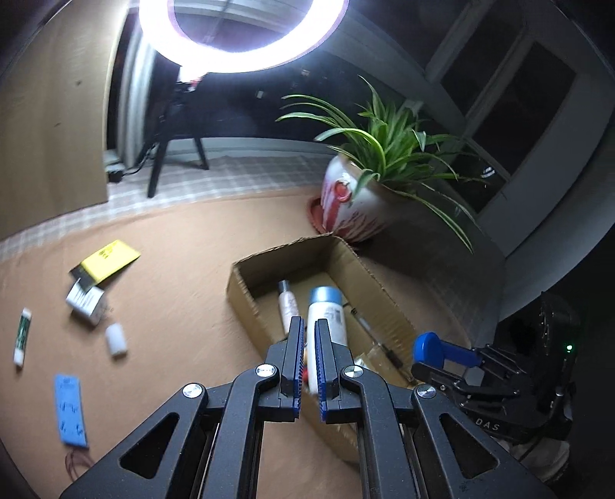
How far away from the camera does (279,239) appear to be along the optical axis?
15.22 inches

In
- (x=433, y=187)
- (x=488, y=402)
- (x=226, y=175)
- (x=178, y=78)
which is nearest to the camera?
(x=488, y=402)

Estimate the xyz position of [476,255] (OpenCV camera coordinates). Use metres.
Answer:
(0.693, -0.028, 0.807)

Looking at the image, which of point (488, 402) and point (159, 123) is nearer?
point (488, 402)

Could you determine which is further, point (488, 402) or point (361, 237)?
point (361, 237)

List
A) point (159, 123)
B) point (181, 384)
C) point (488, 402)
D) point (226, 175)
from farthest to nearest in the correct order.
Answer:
1. point (226, 175)
2. point (159, 123)
3. point (181, 384)
4. point (488, 402)

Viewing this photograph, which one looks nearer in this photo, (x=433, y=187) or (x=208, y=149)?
(x=208, y=149)

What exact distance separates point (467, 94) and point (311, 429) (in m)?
1.582

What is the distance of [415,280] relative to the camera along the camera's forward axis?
48.1 centimetres

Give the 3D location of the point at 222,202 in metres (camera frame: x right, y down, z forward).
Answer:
(-0.151, -0.105, 0.386)

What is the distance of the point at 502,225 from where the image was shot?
1125mm

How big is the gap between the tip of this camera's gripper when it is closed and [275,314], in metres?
0.170

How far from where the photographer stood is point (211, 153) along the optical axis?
0.472 metres

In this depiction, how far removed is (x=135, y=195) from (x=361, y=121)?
0.731m

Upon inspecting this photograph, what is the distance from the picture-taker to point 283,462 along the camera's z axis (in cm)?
18.4

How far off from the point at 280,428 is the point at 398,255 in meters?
0.425

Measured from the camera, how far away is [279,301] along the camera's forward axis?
0.293m

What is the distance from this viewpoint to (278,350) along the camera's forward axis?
9.4 cm

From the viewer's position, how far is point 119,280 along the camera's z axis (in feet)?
0.747

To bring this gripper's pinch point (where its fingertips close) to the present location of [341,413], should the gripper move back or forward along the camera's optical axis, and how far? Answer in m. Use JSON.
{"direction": "back", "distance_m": 0.066}

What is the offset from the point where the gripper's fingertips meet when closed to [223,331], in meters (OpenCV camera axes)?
(-0.099, 0.046, 0.126)

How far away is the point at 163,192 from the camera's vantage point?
13.67 inches

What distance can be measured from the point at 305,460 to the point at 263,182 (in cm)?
49.1

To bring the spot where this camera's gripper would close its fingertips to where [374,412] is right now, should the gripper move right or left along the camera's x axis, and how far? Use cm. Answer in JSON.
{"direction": "right", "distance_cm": 1.9}

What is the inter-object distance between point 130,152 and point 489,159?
1.752 m

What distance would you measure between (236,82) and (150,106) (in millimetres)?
199

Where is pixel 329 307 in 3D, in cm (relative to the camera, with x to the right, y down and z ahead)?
(2.5, 5.5, 28.8)
